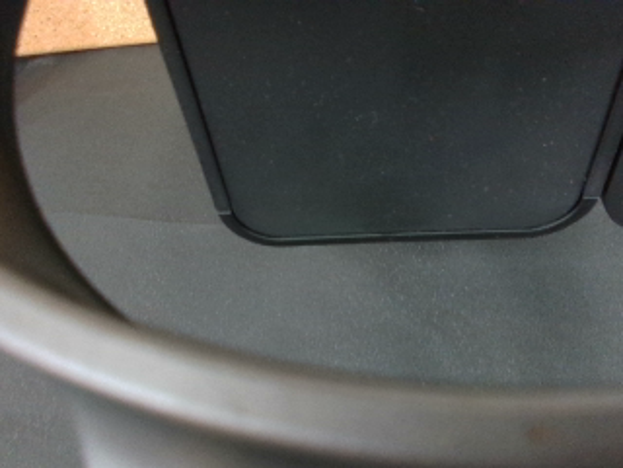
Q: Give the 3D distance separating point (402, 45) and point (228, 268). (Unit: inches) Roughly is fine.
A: 8 inches
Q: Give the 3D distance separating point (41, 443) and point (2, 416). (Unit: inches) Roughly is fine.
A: 1 inch
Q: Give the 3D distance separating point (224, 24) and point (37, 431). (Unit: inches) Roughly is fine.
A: 9 inches
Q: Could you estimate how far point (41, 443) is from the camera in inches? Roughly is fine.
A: 11 inches
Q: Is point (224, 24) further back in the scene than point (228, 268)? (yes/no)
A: no
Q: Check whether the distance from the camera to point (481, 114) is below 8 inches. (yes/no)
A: yes
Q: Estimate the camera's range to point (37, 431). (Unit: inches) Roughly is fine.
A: 11 inches
